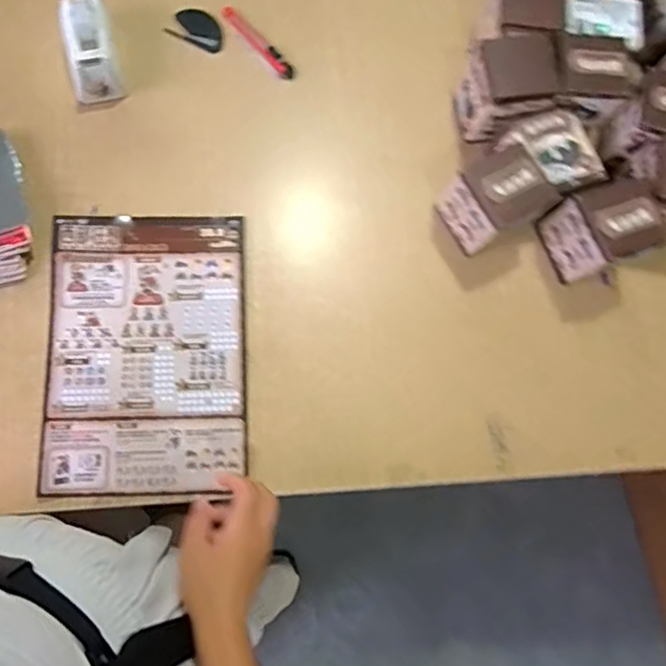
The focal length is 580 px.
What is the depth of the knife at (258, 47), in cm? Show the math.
Edge pixels: (224, 6), (292, 79)
Physical size parallel to the image plane ≈ 12.0 cm
Size in pixels = √((292 - 224)² + (79 - 6)²) = 100 px
Depth = focal length · physical size / size in pixels = 580 · 12.0 / 100 = 69.6 cm
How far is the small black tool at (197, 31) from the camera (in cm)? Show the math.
Edge pixels: (173, 17), (224, 40)
Physical size parallel to the image plane ≈ 6.7 cm
Size in pixels = √((224 - 173)² + (40 - 17)²) = 56 px
Depth = focal length · physical size / size in pixels = 580 · 6.7 / 56 = 69.4 cm
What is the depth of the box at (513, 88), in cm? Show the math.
Edge pixels: (486, 39), (486, 142)
Physical size parallel to the image plane ≈ 11.4 cm
Size in pixels = 142 - 39 = 103 px
Depth = focal length · physical size / size in pixels = 580 · 11.4 / 103 = 64.2 cm
